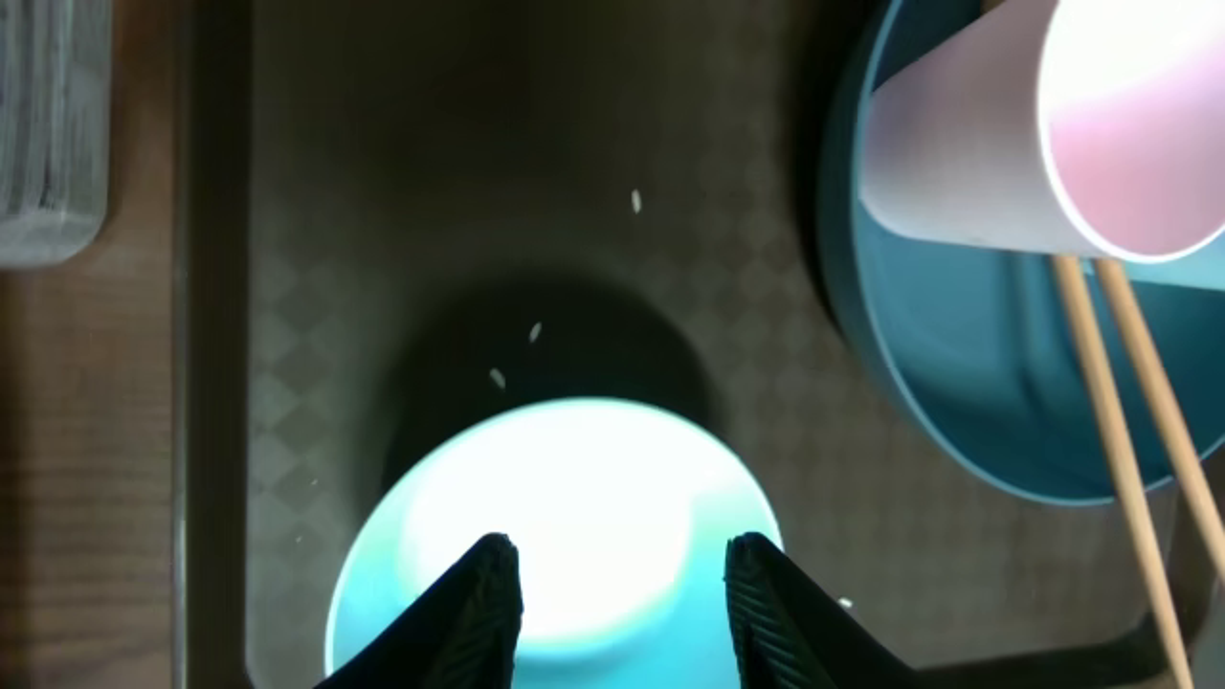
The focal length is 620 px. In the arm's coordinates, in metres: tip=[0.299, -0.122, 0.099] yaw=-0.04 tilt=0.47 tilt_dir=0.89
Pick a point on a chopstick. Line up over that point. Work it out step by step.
Chopstick: at (1074, 289)
Spot straight below the gripper: (517, 429)
Error right in the picture ≈ 0.177 m
Error up in the picture ≈ 0.046 m
Picture right, in the arm's axes = (cos(yaw), sin(yaw)) = (cos(-0.04), sin(-0.04)) = (0.999, -0.040)
Picture up, in the arm's axes = (-sin(yaw), cos(yaw)) = (0.040, 0.999)
Move = error right × picture right + error up × picture up = 0.177 × (0.999, -0.040) + 0.046 × (0.040, 0.999) = (0.179, 0.039) m
New position = tip + move = (0.299, -0.122) + (0.179, 0.039) = (0.478, -0.083) m
Distance to move = √(0.179² + 0.039²) = 0.183 m
Already lined up (within 0.02 m)? 0.183 ≥ 0.02, so no
